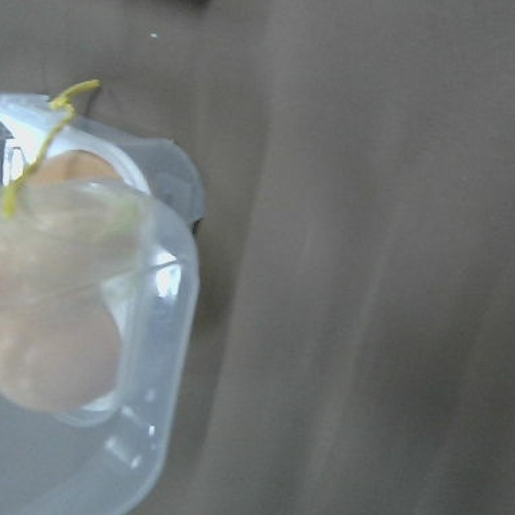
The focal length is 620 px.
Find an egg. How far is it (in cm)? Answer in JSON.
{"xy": [51, 355], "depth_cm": 19.4}
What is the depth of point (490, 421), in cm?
19.6
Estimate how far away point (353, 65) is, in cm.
18.6
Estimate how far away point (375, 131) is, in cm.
18.8
